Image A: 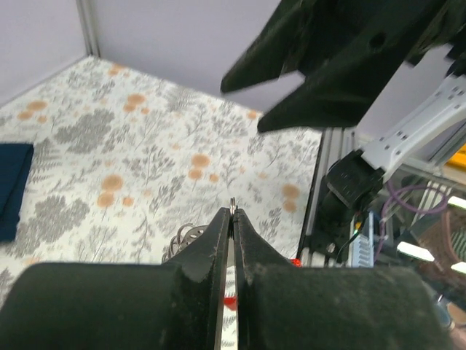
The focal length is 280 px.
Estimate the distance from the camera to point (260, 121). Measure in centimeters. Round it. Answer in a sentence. The picture puts point (260, 121) at a depth of 17 centimeters.
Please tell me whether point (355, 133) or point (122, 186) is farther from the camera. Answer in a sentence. Given point (355, 133) and point (122, 186), the farther one from the lens is point (355, 133).
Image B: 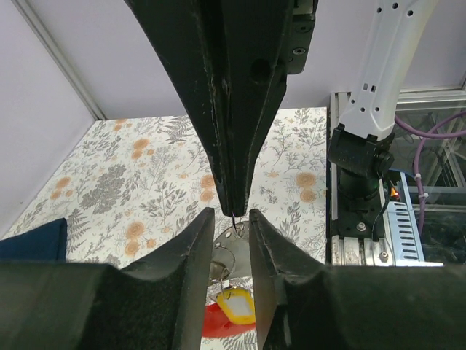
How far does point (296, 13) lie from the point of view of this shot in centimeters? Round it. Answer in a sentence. Looking through the camera, point (296, 13) is about 11 centimeters away.
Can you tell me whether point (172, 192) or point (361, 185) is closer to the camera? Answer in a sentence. Measured from the camera, the closer of point (172, 192) and point (361, 185) is point (361, 185).
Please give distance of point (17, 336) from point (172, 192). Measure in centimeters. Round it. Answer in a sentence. As the crow flies, point (17, 336) to point (172, 192) is 60 centimeters.
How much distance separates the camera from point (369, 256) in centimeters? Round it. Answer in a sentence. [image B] The depth of point (369, 256) is 43 centimeters.
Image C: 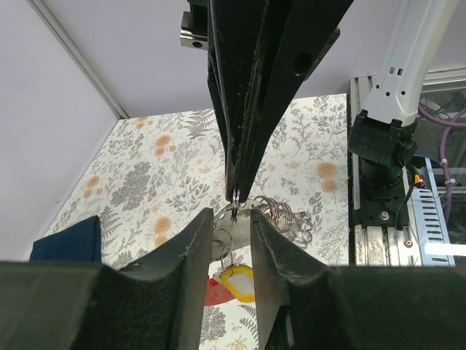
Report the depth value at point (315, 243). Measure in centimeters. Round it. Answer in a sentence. Seen from the camera, point (315, 243) lies at a depth of 47 centimeters.
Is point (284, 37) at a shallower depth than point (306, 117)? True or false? true
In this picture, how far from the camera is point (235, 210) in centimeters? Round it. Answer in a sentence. Point (235, 210) appears at a camera distance of 16 centimeters.
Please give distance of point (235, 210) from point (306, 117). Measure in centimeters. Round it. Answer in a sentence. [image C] The 3D distance between point (235, 210) and point (306, 117) comes to 56 centimeters.
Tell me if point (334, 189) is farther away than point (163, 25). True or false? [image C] false
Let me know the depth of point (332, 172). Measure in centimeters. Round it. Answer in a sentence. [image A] Point (332, 172) is at a depth of 48 centimeters.
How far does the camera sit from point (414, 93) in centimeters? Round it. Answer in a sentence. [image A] Point (414, 93) lies at roughly 67 centimeters from the camera.
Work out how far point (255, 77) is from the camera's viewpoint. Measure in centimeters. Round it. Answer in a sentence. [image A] Along the camera's viewing axis, point (255, 77) is 20 centimeters out.
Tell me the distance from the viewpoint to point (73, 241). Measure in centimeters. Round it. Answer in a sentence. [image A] Judging by eye, point (73, 241) is 45 centimeters from the camera.
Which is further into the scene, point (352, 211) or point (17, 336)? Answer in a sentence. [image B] Of point (352, 211) and point (17, 336), the more remote from the camera is point (352, 211).
